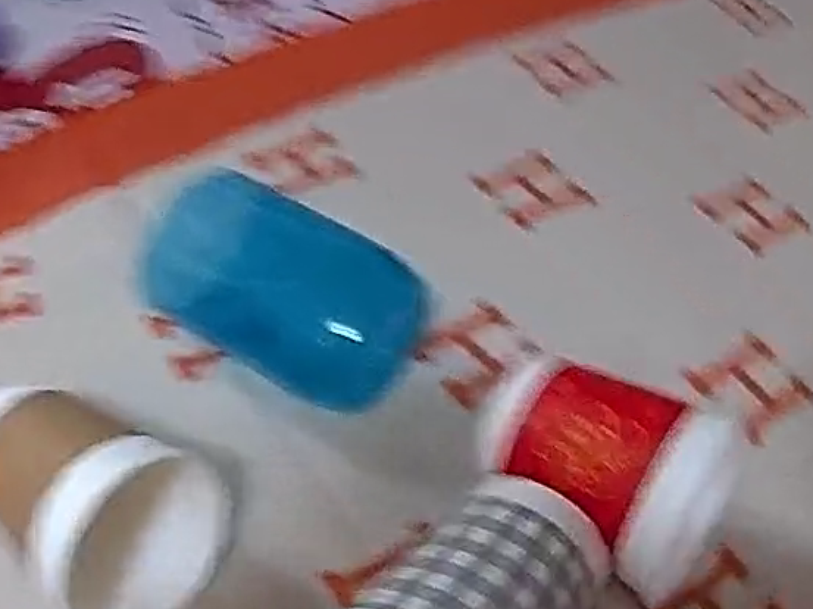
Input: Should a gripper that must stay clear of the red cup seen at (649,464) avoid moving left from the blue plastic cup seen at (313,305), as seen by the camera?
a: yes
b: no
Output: b
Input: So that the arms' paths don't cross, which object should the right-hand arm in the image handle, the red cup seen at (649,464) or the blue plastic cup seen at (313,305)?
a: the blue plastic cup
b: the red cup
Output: b
